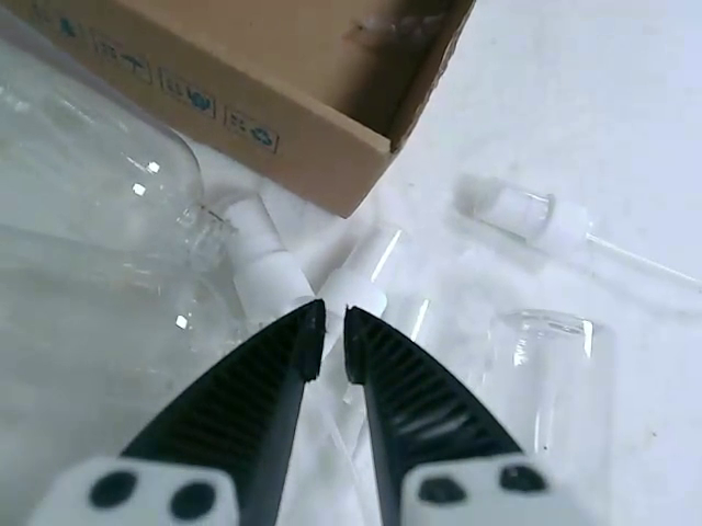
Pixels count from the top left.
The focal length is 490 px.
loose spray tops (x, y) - x=264, y=275
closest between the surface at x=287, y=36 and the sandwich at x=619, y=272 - Sandwich not found
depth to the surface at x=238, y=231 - 159 mm
